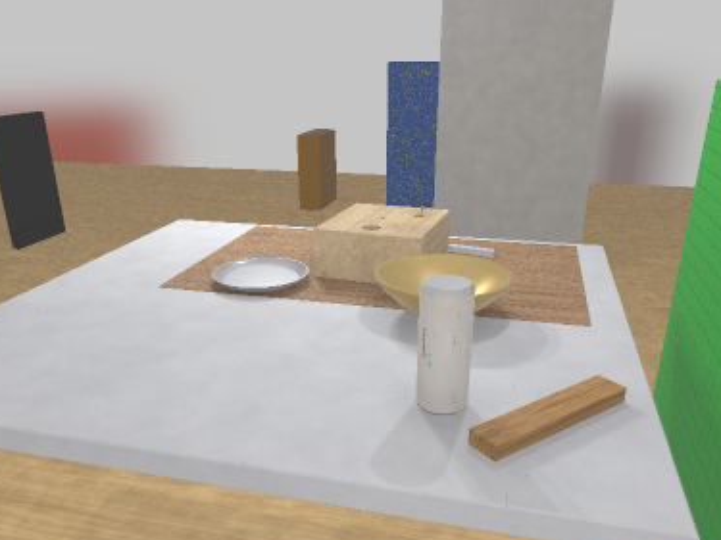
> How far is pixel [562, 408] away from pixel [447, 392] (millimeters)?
around 112 mm
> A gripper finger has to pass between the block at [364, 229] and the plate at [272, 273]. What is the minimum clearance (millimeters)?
around 10 mm
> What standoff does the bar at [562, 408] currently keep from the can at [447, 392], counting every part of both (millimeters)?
around 43 mm
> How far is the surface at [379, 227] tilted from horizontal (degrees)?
around 3 deg
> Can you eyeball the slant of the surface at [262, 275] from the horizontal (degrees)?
around 2 deg
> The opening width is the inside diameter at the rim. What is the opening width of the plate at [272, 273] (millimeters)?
around 147 mm
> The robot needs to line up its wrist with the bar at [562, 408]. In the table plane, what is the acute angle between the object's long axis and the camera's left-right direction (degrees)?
around 34 deg
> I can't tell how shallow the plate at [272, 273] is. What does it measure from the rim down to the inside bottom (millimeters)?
around 11 mm
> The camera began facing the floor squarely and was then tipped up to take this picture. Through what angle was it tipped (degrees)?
around 72 deg
